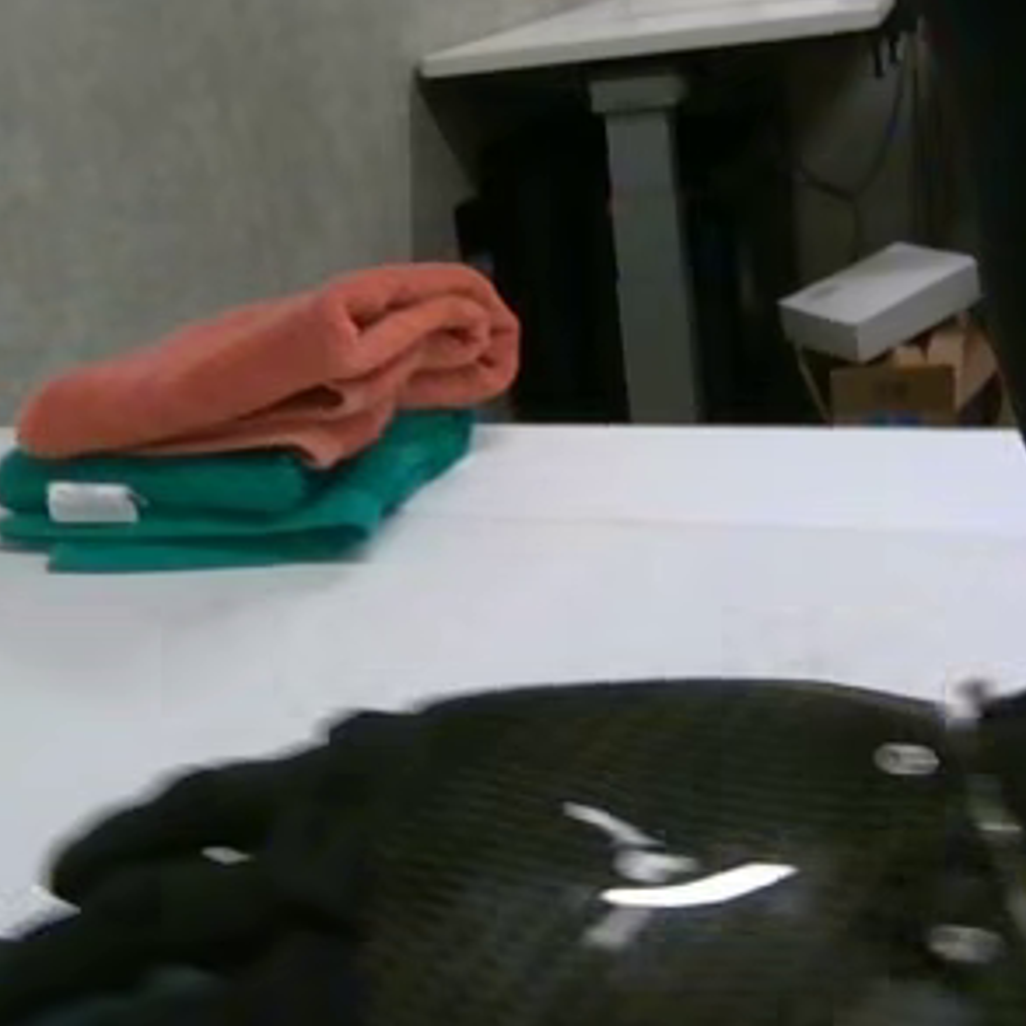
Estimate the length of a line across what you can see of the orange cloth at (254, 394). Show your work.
Physical size ≈ 25.0 cm
Opposite edges: (50, 457), (512, 317)
Size in pixels = √((512 − 50)² + (457 − 317)²) = 483 px
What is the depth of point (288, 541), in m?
0.661
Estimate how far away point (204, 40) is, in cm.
135.1
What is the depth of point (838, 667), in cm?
49.6
